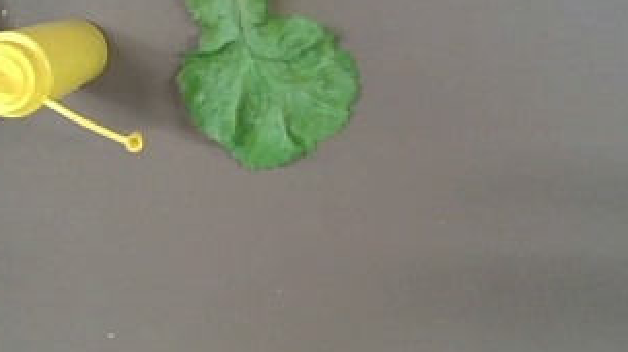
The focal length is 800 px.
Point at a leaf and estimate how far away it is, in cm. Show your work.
Pixel: (270, 87)
Edge pixels: (188, 107), (298, 17)
Size in pixels = √((298 − 188)² + (107 − 17)²) = 142 px
Real size ≈ 9.9 cm
Distance from the camera = focal length × real size ÷ size in pixels = 800 × 9.9 ÷ 142 = 55.8 cm
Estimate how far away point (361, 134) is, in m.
0.58
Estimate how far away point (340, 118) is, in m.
0.57
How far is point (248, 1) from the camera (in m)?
0.55
